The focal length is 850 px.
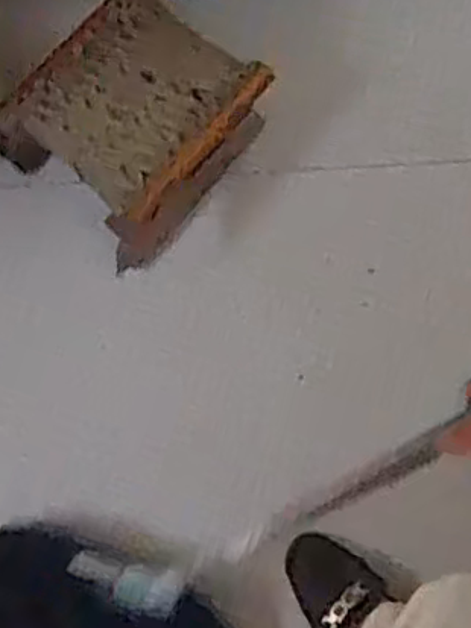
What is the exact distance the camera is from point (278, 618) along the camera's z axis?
1.015 meters

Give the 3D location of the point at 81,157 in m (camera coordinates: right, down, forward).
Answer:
(-0.178, -0.182, 0.951)

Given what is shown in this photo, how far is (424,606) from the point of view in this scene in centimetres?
86.5

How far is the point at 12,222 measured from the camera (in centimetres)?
111.1

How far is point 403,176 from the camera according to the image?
1142mm

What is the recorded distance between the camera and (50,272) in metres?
1.138

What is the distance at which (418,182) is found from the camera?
113.8cm

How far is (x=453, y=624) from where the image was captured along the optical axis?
2.510 feet

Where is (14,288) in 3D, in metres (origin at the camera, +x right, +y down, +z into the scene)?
(-0.303, -0.035, 1.137)

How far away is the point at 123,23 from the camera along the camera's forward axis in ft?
3.166

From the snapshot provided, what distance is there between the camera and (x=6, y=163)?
3.553ft

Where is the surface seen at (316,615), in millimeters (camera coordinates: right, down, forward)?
(84, 326, 1000)
